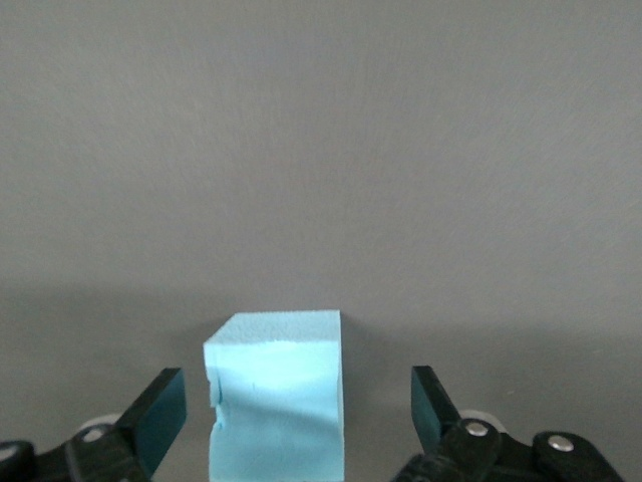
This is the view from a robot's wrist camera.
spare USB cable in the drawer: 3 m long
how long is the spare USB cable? 3 m
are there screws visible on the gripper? Yes, there are silver screw heads on the gripper.
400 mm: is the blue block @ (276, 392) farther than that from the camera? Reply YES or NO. NO
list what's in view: foam-like block, two gripper fingers, plain grey surface
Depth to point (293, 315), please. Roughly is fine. 213 mm
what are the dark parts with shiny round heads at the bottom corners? Those are the gripper's two fingers.
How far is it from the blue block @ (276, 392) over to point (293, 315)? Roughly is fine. 58 mm
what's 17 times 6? 17 times 6 is 102.
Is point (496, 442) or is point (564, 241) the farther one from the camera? point (564, 241)
